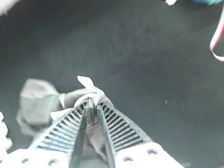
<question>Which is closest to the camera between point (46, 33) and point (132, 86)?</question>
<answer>point (132, 86)</answer>
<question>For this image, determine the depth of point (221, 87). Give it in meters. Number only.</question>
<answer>0.309</answer>
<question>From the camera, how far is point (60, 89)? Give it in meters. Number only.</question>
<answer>0.373</answer>
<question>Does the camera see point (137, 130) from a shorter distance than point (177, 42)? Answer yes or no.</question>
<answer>yes</answer>
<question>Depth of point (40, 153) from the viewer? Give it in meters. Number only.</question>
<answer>0.074</answer>
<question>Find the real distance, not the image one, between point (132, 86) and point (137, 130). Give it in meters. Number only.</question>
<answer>0.258</answer>
